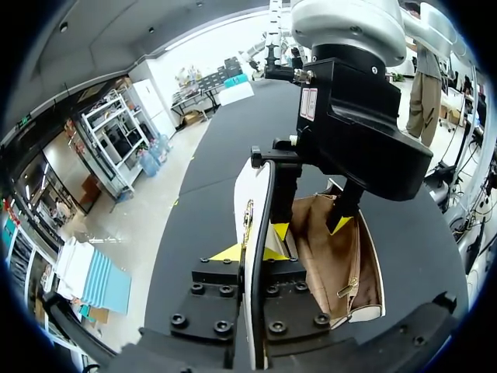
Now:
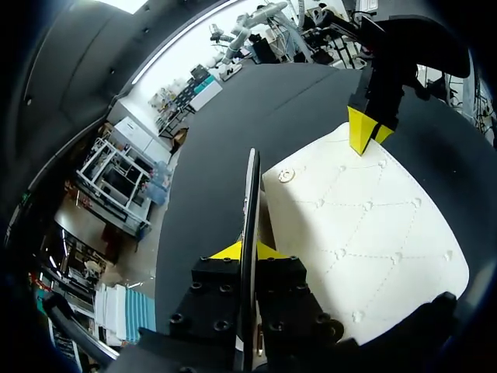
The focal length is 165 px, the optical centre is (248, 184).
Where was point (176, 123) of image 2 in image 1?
[192, 103]
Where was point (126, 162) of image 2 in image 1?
[132, 123]
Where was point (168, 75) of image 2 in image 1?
[200, 54]
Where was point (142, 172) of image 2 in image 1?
[143, 139]
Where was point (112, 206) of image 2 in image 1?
[104, 161]
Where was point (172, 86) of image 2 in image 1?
[201, 67]
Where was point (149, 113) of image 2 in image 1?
[170, 83]
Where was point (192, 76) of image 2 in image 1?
[224, 65]
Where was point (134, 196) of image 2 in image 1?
[127, 158]
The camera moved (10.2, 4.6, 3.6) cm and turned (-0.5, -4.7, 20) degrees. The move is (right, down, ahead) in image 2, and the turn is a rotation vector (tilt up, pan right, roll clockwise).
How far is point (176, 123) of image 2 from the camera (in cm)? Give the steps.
In image 1: (192, 103)
Lens distortion: too large to triangulate
Depth by eye ≈ 465.3 cm
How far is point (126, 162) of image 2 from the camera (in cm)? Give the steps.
In image 1: (132, 123)
Lens distortion: too large to triangulate
Depth by eye ≈ 331.9 cm
